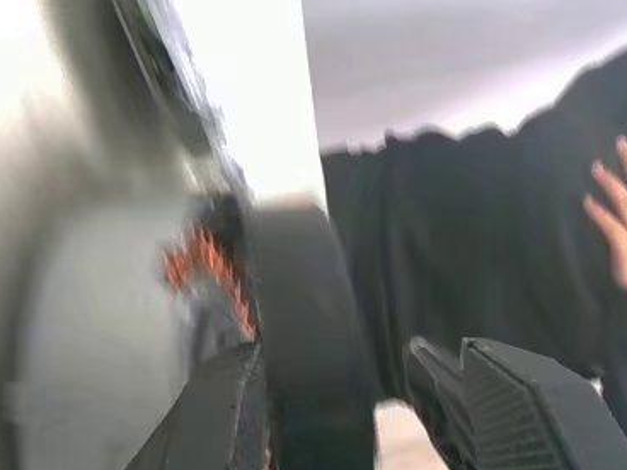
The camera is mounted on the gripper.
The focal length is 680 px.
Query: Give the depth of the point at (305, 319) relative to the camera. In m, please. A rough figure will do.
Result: 0.10 metres
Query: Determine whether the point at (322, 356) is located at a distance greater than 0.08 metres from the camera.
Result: yes
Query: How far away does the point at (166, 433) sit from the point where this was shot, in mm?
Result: 69 millimetres
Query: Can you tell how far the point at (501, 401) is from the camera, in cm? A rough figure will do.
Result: 8 centimetres
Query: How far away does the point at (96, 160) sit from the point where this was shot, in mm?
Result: 127 millimetres
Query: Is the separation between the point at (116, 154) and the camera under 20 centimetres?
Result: yes
